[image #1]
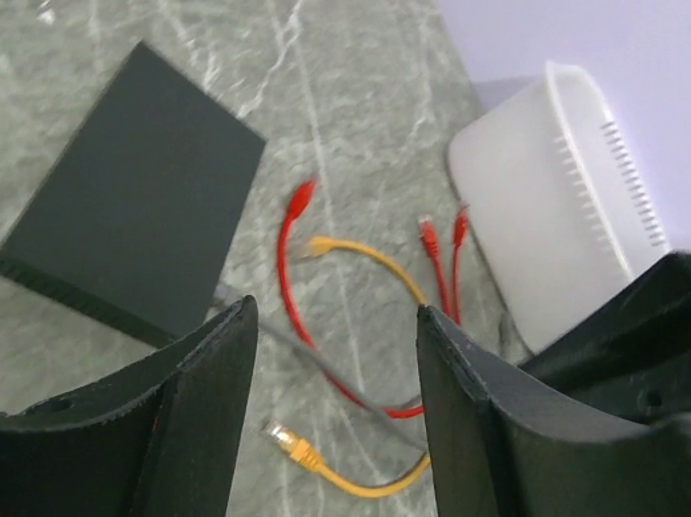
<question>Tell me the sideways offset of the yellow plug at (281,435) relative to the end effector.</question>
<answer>Just about 0.040 m to the left.</answer>
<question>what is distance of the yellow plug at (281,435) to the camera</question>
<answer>0.317 m.</answer>
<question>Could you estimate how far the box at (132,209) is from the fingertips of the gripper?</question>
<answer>Around 0.166 m, I'd say.</answer>
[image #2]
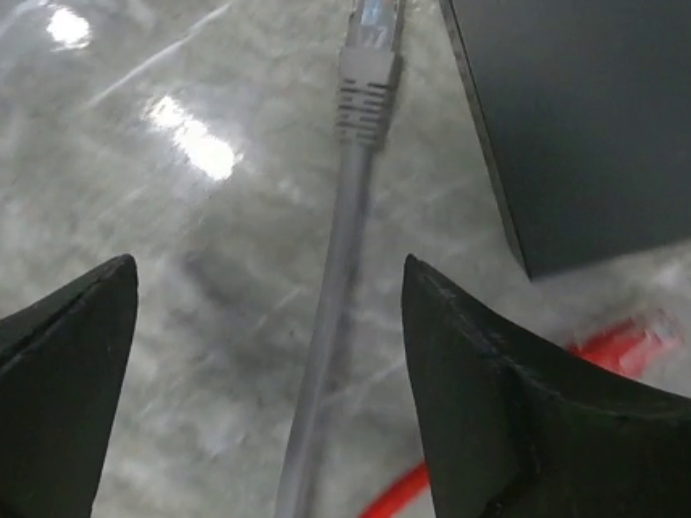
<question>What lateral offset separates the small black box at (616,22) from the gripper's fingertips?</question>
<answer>0.069 m to the right, roughly.</answer>
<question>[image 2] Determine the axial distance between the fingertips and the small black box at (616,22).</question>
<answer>It's 0.024 m.</answer>
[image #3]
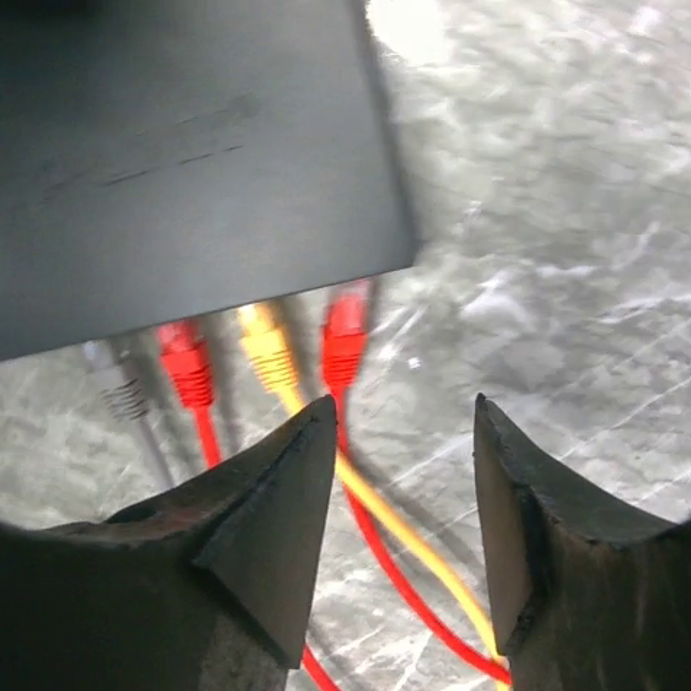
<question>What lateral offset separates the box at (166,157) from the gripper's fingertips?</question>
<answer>Approximately 0.067 m to the left.</answer>
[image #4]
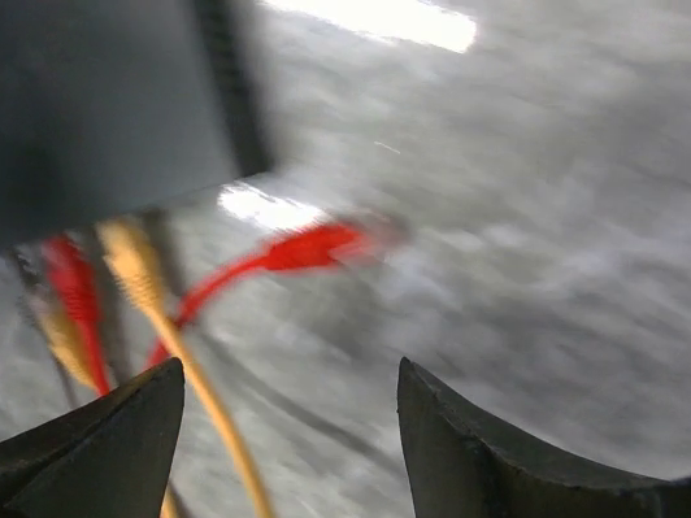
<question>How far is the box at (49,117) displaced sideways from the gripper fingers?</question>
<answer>0.073 m to the left to line up with the box at (49,117).</answer>
